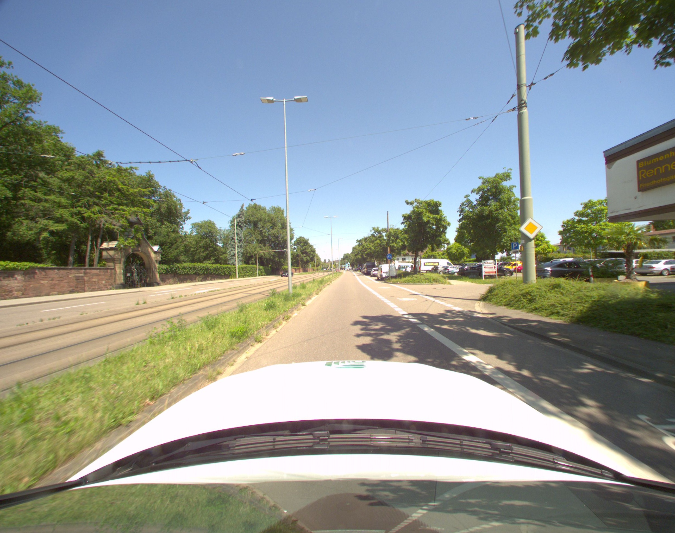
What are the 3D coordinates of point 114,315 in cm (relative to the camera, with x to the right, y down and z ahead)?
(-907, 197, 1007)

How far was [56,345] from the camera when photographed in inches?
224

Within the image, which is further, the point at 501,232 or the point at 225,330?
the point at 501,232

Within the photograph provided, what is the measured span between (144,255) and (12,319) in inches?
678

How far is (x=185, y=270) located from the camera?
30.8 m

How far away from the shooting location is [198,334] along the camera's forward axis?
523cm

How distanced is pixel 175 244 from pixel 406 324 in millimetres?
30899

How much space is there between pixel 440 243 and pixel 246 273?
38.0 metres

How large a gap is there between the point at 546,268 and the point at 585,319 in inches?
402

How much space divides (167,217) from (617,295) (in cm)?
3808

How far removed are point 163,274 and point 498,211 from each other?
114ft

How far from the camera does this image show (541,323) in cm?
639

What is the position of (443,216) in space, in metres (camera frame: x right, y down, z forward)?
(9.03, -4.30, 22.62)

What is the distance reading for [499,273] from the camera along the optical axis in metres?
24.1

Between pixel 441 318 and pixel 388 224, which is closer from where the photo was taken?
pixel 441 318

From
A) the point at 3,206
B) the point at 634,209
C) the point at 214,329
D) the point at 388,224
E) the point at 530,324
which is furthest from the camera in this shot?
the point at 388,224

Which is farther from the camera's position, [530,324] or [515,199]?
[515,199]

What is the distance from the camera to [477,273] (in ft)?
85.3

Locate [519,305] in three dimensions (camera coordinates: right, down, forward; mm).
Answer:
(5918, 1323, 8413)

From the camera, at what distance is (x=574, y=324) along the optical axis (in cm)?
602

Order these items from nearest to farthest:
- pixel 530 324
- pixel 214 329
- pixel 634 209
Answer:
pixel 214 329 < pixel 530 324 < pixel 634 209

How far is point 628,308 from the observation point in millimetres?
5531

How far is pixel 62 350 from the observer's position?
17.7 feet
